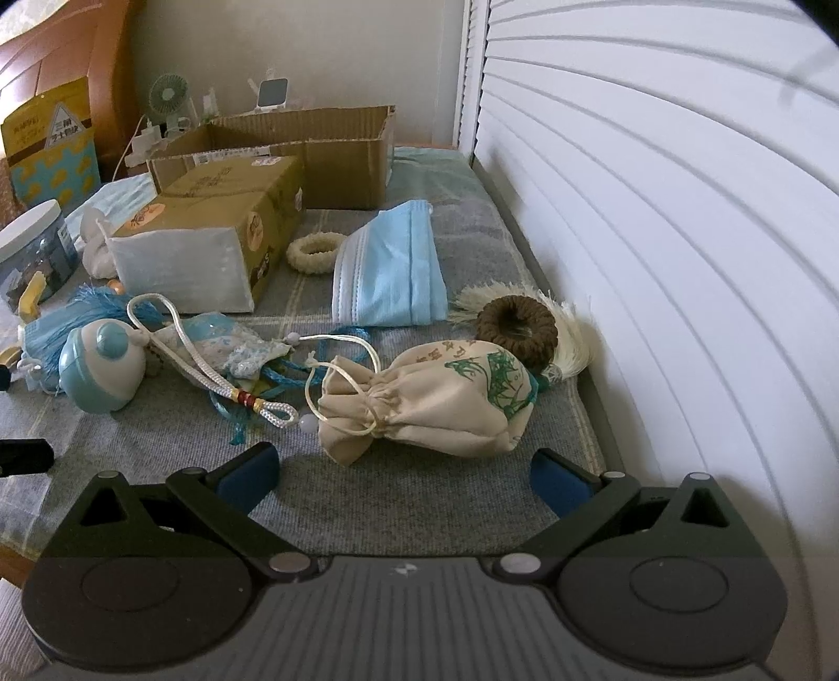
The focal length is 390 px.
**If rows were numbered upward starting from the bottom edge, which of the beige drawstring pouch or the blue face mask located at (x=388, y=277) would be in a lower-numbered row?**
the beige drawstring pouch

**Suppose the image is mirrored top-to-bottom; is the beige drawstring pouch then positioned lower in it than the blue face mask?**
no

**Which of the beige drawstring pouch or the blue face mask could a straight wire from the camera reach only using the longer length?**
the blue face mask

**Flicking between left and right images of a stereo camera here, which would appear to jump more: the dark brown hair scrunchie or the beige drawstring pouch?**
the beige drawstring pouch

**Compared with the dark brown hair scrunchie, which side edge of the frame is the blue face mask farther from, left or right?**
right

